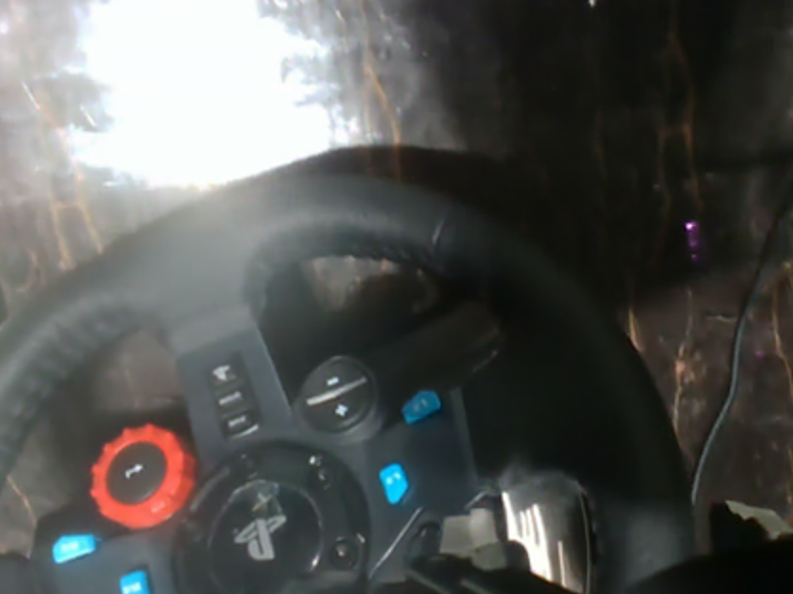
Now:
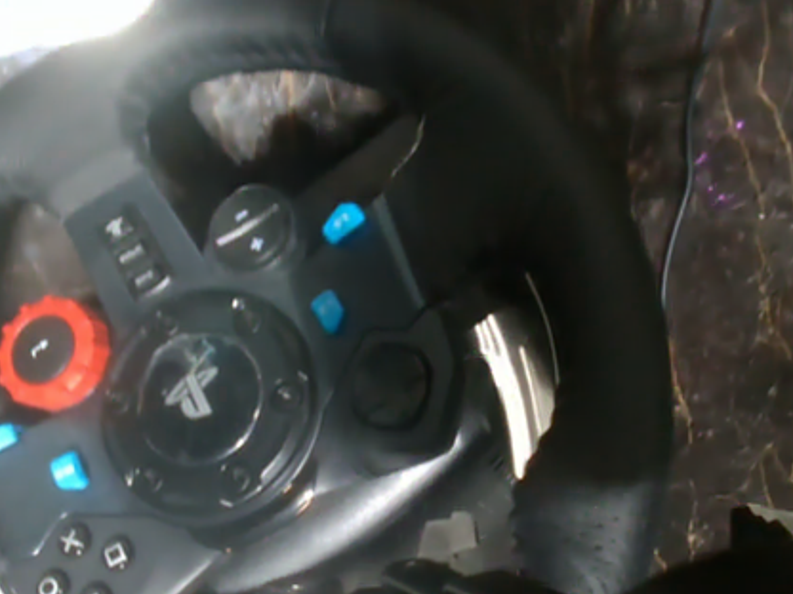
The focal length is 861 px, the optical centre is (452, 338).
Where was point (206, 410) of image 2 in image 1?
[270, 554]
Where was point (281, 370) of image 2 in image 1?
[342, 528]
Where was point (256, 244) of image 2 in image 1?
[341, 410]
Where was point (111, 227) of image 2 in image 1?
[217, 372]
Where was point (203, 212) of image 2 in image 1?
[298, 371]
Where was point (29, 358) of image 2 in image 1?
[122, 478]
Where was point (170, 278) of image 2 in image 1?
[258, 426]
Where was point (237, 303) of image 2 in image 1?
[314, 460]
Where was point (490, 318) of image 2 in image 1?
[535, 510]
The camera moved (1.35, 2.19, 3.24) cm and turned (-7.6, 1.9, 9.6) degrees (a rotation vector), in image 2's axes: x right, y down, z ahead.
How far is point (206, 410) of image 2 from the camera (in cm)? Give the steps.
Match in image 1: (270, 554)
Lens distortion: small
Corrected for the turn = (270, 554) rotated by (7.6, -1.9, -9.6) degrees = (274, 466)
Parallax in x = 274 - 206 = 68 px
Pixels from centre = 274 - 452 = -178 px
Depth = (focal length × move right - pixels from centre × move ahead) / parallax = (861 × 1.35 - (-178) × 3.24) / 68 = (1162.35 - (-576.72)) / 68 = 1739.07 / 68 = 25.6 cm
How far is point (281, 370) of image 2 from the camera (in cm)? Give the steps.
Match in image 1: (342, 528)
Lens distortion: small
Corrected for the turn = (342, 528) rotated by (7.6, -1.9, -9.6) degrees = (339, 430)
Parallax in y = 430 - 370 = 60 px
Pixels from centre = 430 - 338 = 92 px
Depth = (focal length × move down - pixels from centre × move ahead) / parallax = (861 × 2.19 - 92 × 3.24) / 60 = (1885.59 - 298.08) / 60 = 1587.51 / 60 = 26.5 cm
